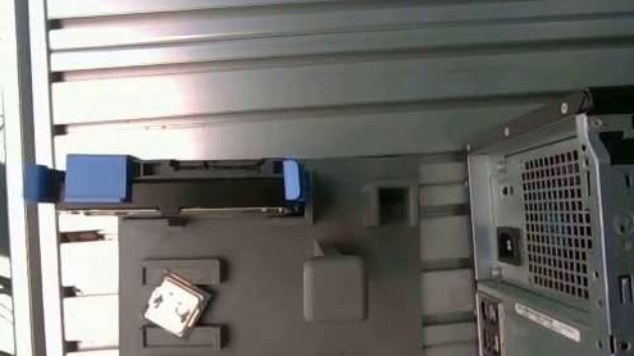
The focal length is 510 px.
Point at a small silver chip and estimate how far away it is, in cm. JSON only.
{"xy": [177, 301], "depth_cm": 35.0}
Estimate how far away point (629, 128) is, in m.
0.211
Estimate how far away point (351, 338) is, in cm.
36.7
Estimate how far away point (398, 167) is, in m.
0.376
